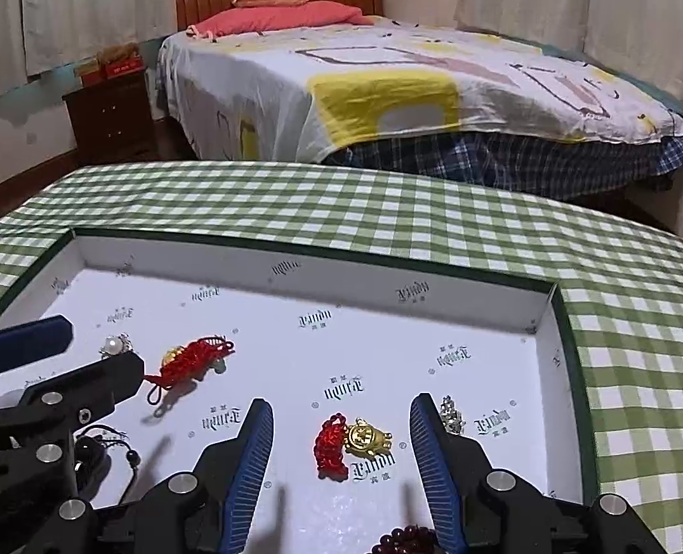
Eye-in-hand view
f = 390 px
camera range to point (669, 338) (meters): 0.198
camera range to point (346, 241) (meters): 0.287
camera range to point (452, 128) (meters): 0.502
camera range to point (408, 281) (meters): 0.205
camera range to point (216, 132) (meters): 0.845
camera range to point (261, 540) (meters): 0.121
